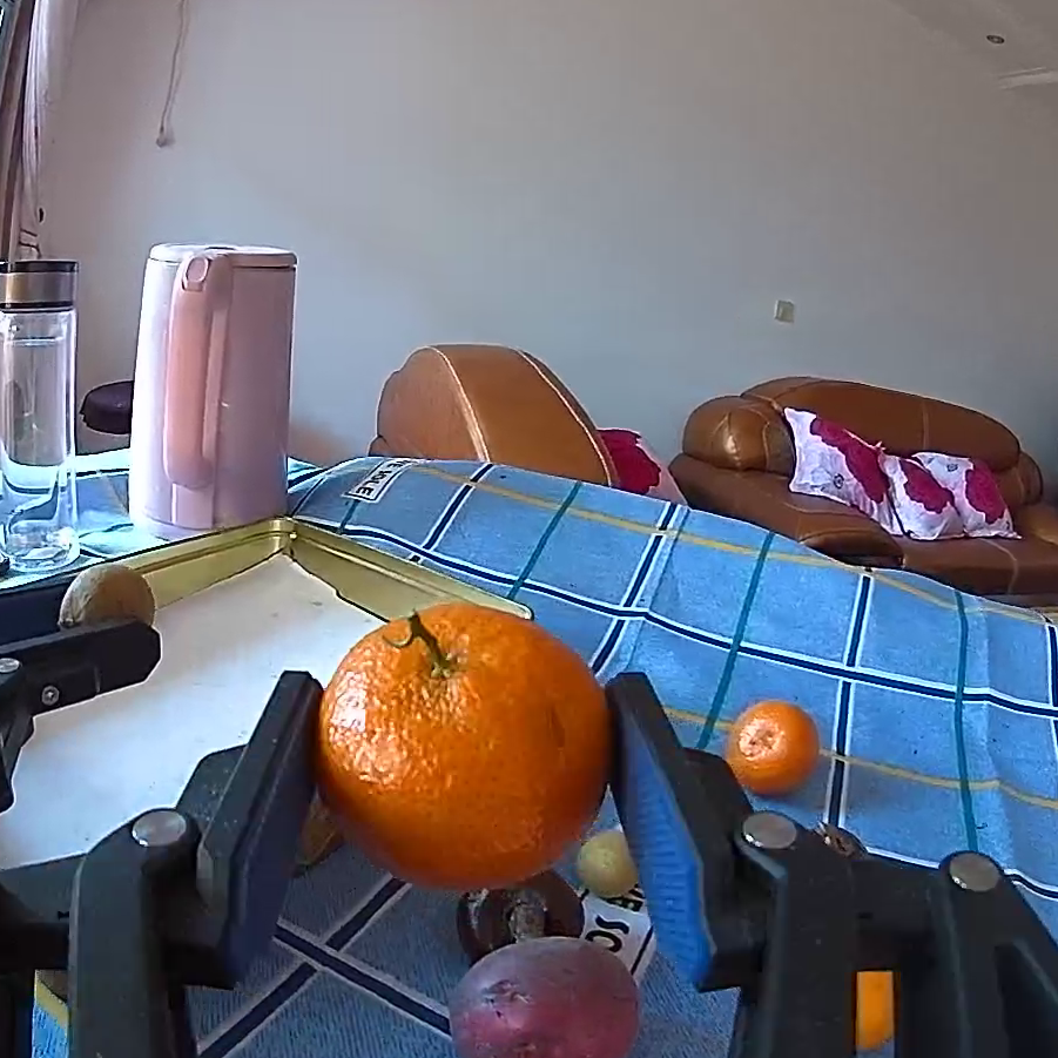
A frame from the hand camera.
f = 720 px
If a robot asked for the item further left, in the camera's view, chose wrongly, which did it take, the pink kettle or the orange at (465, 735)?
[1] the pink kettle [2] the orange
[2] the orange
If the robot pushed the pink kettle sideways toward the bottle at (35, 296), would it push to the right or left, as seen by the camera?
[1] left [2] right
[1] left
If you crop this photo from the bottom edge upward, is the orange at (465, 735) the last of the two to be cut away, compared with the pink kettle?
[1] yes [2] no
[2] no
Compared with the bottle at (35, 296), which side edge of the frame is the orange at (465, 735) farther from, right or left?
[1] left [2] right
[1] left
With y growing downward, would a filter keeping objects whose y is smaller than the y of the orange at (465, 735) keep the pink kettle?
[1] yes [2] no
[1] yes
